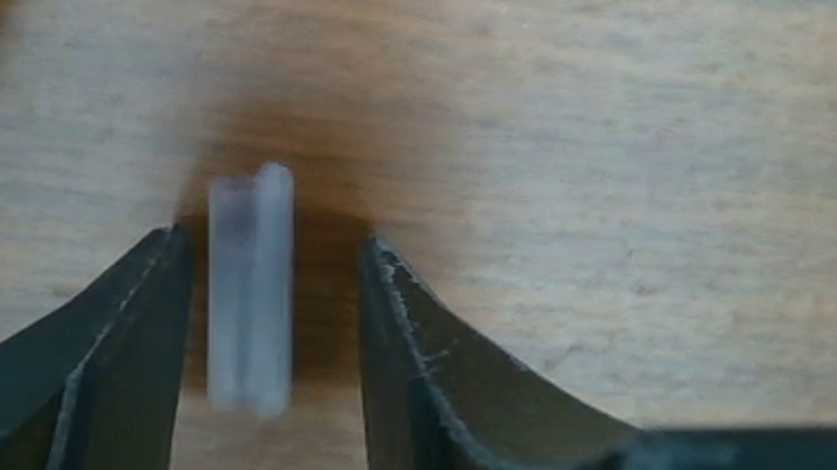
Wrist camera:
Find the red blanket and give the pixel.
can't see any red blanket
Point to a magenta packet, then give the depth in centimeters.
no magenta packet in this image
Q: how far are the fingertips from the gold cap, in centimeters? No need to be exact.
not visible
Is there a small pale translucent pen cap in view?
yep
